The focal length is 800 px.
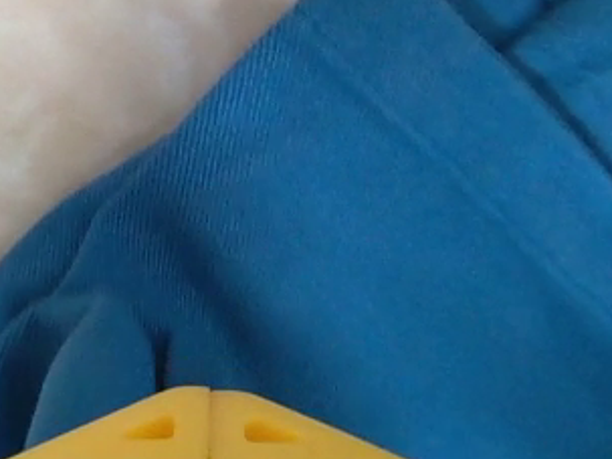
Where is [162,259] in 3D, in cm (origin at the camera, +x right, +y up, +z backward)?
(-3.3, -0.7, -18.3)

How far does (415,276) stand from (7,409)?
0.100 metres

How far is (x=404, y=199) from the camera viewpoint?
0.194 metres

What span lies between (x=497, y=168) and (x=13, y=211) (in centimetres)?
11.8

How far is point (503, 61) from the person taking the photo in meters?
0.190

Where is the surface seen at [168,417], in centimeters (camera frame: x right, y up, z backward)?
(-1.5, -2.0, -8.5)

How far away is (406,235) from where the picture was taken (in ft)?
0.649

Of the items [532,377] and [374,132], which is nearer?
[374,132]

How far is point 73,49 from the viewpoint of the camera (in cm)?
18.5

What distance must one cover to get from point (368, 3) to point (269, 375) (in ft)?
0.296

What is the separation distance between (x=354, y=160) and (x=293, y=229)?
2.1 centimetres

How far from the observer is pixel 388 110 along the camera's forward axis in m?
0.185

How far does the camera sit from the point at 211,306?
188mm

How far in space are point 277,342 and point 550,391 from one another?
7.8cm

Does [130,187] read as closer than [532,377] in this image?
Yes

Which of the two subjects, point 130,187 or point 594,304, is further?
point 594,304

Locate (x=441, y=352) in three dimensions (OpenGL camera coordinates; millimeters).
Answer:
(33, -30, -211)

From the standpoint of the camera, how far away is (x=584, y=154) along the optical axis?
20.3cm

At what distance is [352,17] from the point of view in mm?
178

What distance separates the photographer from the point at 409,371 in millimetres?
209
